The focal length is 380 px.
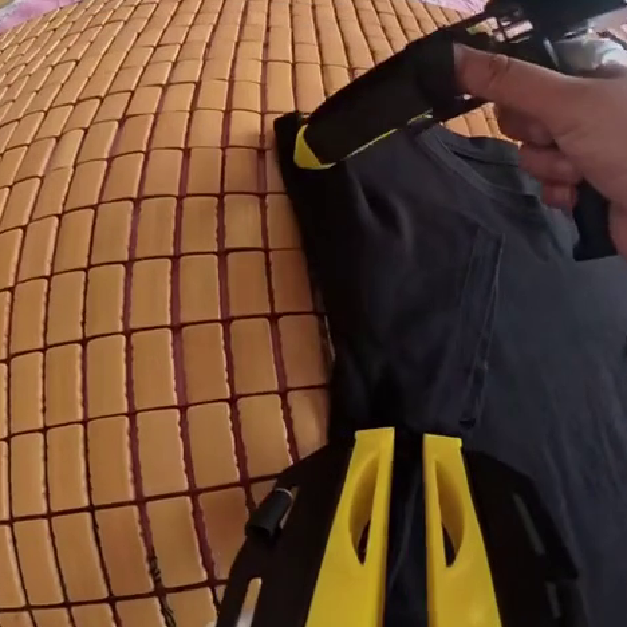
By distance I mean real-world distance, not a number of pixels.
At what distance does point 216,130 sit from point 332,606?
28.9cm

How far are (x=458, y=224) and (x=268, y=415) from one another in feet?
0.61

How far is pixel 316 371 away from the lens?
0.656ft

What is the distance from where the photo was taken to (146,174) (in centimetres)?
24.0

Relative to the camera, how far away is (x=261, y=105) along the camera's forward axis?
285mm

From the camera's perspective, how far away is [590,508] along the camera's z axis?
178mm

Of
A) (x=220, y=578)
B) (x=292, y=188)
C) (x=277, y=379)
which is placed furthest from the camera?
(x=292, y=188)

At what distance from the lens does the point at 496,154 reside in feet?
0.99

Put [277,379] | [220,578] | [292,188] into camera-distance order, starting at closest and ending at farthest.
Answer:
1. [220,578]
2. [277,379]
3. [292,188]

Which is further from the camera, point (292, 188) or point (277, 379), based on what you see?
point (292, 188)

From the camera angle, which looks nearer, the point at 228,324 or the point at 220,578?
the point at 220,578

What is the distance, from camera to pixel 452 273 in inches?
9.46

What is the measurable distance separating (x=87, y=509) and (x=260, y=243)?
0.17 meters

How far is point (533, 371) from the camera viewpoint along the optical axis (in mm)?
216

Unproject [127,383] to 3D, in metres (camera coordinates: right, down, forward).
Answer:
(-0.095, 0.029, 0.183)

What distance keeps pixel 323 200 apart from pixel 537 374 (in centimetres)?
17.9

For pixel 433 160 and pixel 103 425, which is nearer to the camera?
pixel 103 425

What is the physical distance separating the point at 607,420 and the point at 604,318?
89 millimetres

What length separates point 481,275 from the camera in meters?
0.24

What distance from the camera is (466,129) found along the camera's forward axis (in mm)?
317

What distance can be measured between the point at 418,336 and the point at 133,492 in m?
0.17

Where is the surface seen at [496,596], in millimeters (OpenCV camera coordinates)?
(33, 53, 51)

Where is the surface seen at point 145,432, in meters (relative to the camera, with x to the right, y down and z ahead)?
(-0.084, 0.051, 0.173)
